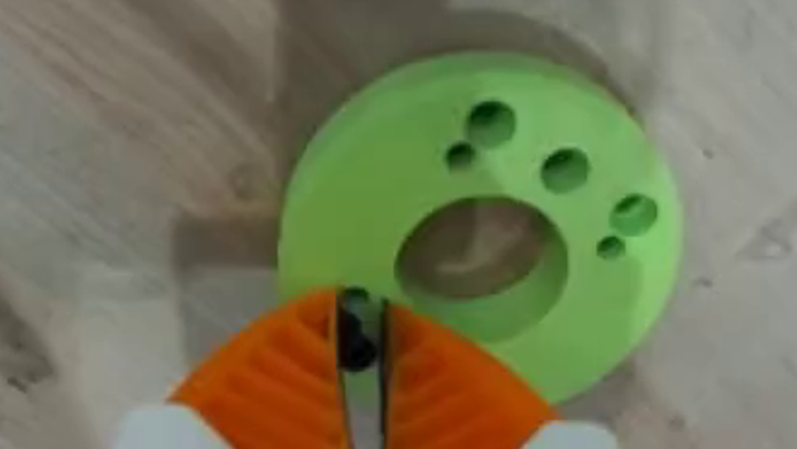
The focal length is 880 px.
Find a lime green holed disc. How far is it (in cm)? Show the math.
Pixel: (476, 124)
Edges: (315, 138), (673, 279)
Apparent size = √((673 - 315)² + (279 - 138)²) = 385 px
Physical size ≈ 8.9 cm
Distance = focal length × physical size / apparent size = 880 × 8.9 / 385 = 20.3 cm
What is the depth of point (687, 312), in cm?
22.2
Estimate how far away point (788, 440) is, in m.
0.245
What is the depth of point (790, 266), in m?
0.216
